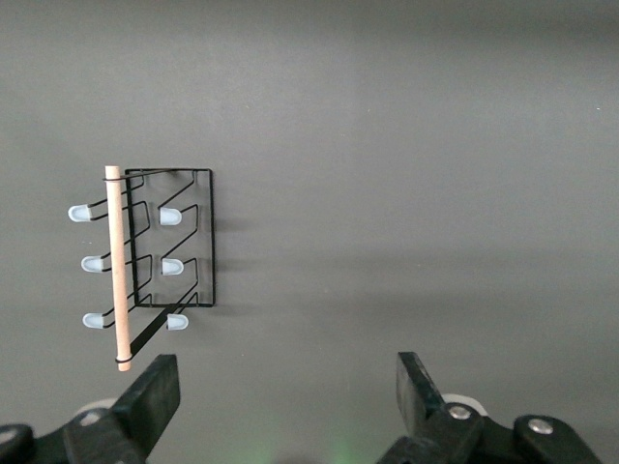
Query: Quick check: how far is the spot at (158, 108) from the spot at (383, 437)? Use inches. Round it. Tell me briefly.
Result: approx 27 inches
Query: How much distance lies between the spot at (309, 133) and the spot at (192, 364), point to point? Use inches. Round it. Answer in a sentence.
Result: It's about 17 inches.
Query: What's the camera's distance to the spot at (159, 97)? Use inches. Round it. Tell me briefly.
Result: 22 inches.
Query: How much distance separates the camera from the spot at (224, 229)? Use inches. Round it. Answer in a sentence.
Result: I'd say 24 inches.
Query: Tell me how far into the scene the spot at (158, 108) sits, measured from the camera. Use inches. Round it. Tell me briefly.
Result: Close to 22 inches.
Query: In this picture, how far from the camera is the spot at (309, 133)? Use inches. Round it. Answer in a sentence.
Result: The spot at (309, 133) sits about 22 inches away.
Query: Which has more distance from the camera: the spot at (383, 437) or the spot at (334, 142)? Answer in a sentence.
Result: It would be the spot at (383, 437).
